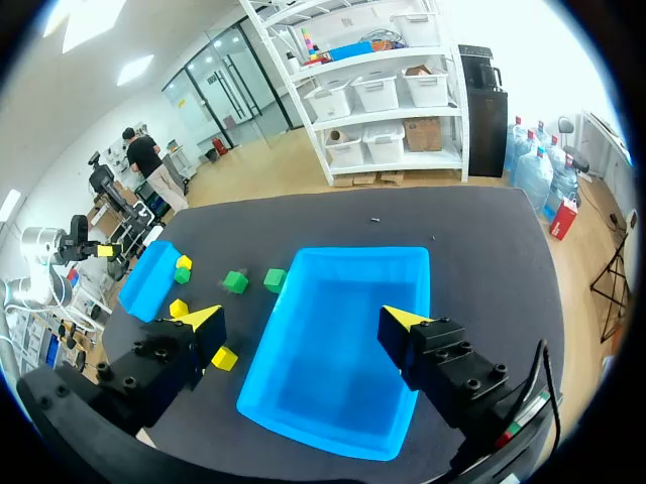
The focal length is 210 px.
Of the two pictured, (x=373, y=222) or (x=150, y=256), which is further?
(x=150, y=256)

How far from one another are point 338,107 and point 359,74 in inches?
18.84

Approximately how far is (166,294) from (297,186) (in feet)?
5.460

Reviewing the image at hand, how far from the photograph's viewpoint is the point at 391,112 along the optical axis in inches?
43.22

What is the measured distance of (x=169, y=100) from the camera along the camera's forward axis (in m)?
3.278

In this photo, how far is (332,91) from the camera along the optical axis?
3.688 feet

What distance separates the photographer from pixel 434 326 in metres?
0.072

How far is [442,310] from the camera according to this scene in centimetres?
22.3

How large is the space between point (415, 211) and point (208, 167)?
4360 mm

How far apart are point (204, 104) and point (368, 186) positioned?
377.6 cm

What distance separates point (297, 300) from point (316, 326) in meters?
0.046

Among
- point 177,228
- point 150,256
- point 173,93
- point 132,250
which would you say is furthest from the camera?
point 173,93

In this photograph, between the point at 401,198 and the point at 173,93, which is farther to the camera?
the point at 173,93

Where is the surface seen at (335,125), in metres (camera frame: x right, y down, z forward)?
(0.170, -0.749, 1.308)

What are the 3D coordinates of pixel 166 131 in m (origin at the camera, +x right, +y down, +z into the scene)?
(-3.123, -2.255, 3.427)

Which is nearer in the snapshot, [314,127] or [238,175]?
[314,127]

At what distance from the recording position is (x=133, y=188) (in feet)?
9.868

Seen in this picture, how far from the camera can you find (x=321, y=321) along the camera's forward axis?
0.918ft

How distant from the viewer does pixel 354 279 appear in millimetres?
291

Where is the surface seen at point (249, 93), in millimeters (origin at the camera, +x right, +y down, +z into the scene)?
(-1011, -2379, 2881)

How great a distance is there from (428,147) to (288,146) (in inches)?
77.37

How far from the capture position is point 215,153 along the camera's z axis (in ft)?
12.777

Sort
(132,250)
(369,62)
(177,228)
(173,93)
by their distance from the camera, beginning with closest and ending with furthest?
(177,228)
(369,62)
(132,250)
(173,93)
